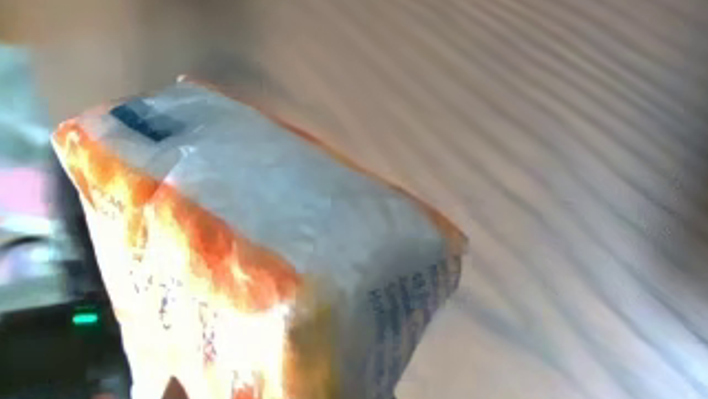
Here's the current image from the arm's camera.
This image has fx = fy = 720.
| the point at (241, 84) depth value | 11 inches |
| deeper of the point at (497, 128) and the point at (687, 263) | The point at (497, 128) |
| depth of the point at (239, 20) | 11 inches |
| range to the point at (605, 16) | 6 inches |
